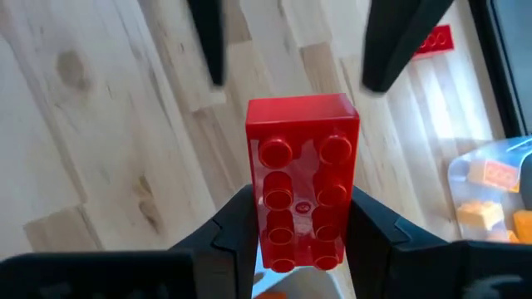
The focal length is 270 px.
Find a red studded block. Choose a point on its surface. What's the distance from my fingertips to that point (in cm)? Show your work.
Where the fingertips would meet: pixel (297, 196), depth: about 10.9 cm
Red studded block: pixel (302, 179), depth: about 8.2 cm
Forward = object depth - fingertip depth = 8.2 - 10.9 = -2.7 cm
Right of the fingertips: about -0.1 cm
Down from the fingertips: about -1.0 cm
Total distance = sqrt(forward^2 + right^2 + down^2) = sqrt((-2.7)^2 + (-0.1)^2 + (-1.0)^2) = 2.9 cm
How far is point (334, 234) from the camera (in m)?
0.091
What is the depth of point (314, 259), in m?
0.097
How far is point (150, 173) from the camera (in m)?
0.225
